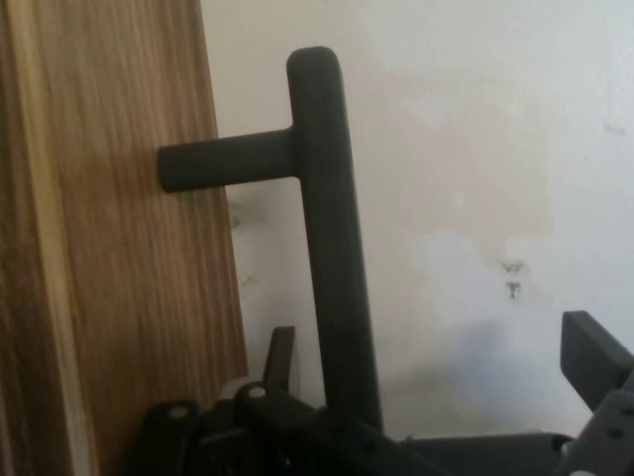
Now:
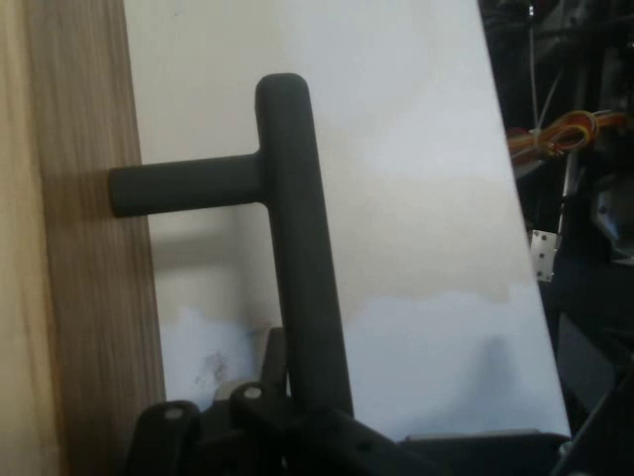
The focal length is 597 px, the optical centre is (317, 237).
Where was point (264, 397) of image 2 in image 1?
on the gripper
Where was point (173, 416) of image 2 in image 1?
on the gripper
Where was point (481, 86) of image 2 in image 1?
out of view
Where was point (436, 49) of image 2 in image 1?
out of view
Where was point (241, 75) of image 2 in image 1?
out of view
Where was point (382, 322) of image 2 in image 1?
out of view
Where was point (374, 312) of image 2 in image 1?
out of view
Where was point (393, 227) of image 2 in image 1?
out of view
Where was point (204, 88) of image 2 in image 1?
out of view
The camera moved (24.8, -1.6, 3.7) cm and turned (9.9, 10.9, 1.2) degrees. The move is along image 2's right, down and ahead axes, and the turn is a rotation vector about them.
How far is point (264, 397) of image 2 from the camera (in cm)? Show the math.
Same point in image 1: it moves with the camera, so can't triangulate
Depth by eye ≈ 12.6 cm
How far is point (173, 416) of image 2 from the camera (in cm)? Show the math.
Same point in image 1: it moves with the camera, so can't triangulate
Depth by eye ≈ 11.8 cm
